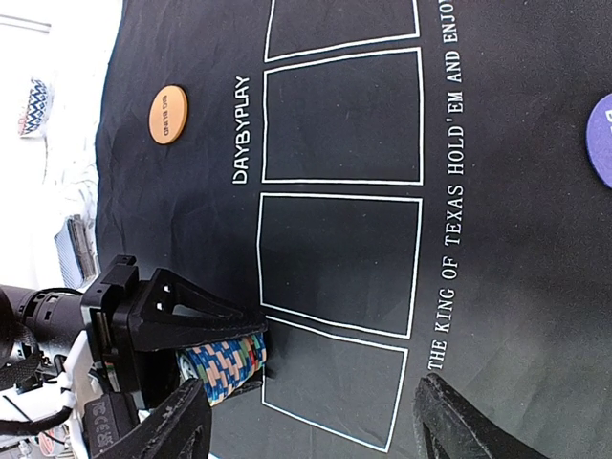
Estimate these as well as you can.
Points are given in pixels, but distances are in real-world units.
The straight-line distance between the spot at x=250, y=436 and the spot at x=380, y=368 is 134 mm.
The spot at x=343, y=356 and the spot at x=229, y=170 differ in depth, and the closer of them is the spot at x=343, y=356.
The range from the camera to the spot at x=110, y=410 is 105 mm.
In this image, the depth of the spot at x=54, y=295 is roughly 165 mm.
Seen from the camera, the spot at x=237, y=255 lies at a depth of 209 mm.
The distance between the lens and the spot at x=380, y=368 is 163 mm.
